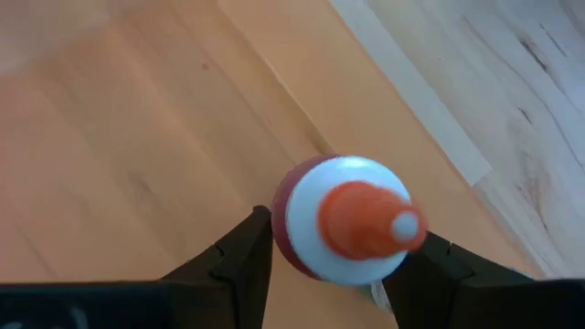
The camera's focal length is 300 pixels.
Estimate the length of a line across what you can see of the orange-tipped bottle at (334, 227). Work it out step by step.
Actual size ~ 3.3 cm
Opposite edges: (294, 265), (393, 174)
Size in pixels = sqrt((393 - 294)**2 + (265 - 174)**2) = 134 px
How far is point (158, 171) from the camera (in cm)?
15.0
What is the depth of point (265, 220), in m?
0.093
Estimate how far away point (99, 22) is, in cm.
15.4
